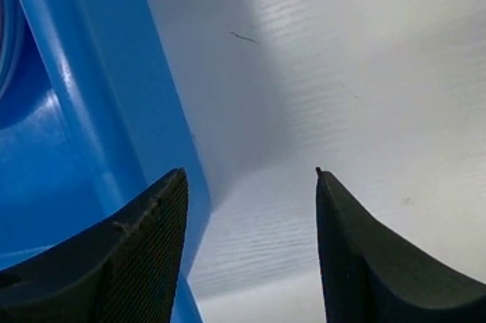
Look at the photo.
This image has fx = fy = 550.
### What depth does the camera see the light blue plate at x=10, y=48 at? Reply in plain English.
32.0 cm or so.

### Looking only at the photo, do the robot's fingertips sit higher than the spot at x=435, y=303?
Yes.

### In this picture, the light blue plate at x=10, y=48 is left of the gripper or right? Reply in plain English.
I'm going with left.

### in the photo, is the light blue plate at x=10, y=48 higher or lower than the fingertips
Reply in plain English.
The light blue plate at x=10, y=48 is higher in the photo.

